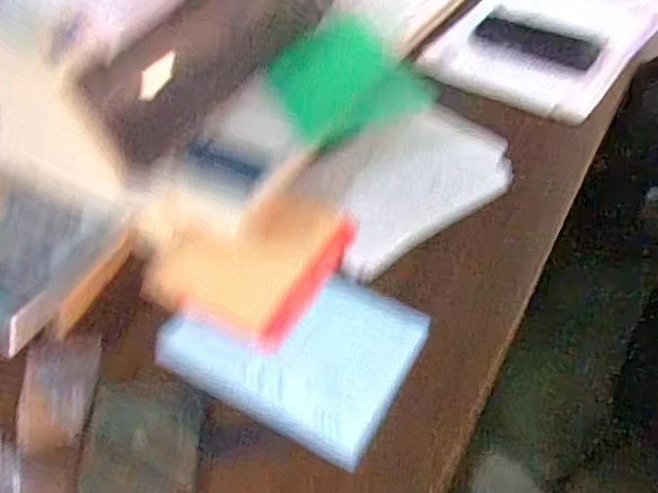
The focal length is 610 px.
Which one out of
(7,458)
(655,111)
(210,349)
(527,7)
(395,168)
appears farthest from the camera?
(655,111)

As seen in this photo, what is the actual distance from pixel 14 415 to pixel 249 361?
185 millimetres

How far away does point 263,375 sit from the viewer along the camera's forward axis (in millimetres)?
499

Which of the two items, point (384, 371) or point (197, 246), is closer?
point (384, 371)

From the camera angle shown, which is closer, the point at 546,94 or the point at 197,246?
the point at 197,246

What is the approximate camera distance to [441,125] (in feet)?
2.229

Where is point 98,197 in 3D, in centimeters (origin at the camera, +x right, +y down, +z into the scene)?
(-21.9, -4.6, 58.1)

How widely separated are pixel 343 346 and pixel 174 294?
0.530 ft

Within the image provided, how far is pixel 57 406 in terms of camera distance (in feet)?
1.583

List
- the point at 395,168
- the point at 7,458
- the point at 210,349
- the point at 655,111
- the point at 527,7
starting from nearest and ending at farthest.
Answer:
the point at 7,458 < the point at 210,349 < the point at 395,168 < the point at 527,7 < the point at 655,111

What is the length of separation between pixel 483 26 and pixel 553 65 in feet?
0.370

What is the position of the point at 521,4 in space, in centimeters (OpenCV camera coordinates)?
(25.6, -32.1, 81.0)

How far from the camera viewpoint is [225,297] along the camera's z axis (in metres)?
0.540

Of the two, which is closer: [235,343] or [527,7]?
[235,343]

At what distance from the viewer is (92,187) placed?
0.586 metres

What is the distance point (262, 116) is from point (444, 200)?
0.214 m

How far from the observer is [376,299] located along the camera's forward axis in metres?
0.539

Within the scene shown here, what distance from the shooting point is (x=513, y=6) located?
2.667ft

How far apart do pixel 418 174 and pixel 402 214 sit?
5.9 cm

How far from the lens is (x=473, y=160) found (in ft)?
2.151

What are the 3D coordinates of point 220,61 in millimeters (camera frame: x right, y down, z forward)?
(-114, -194, 641)

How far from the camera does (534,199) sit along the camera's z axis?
627 millimetres

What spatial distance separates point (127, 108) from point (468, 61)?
40.7 cm
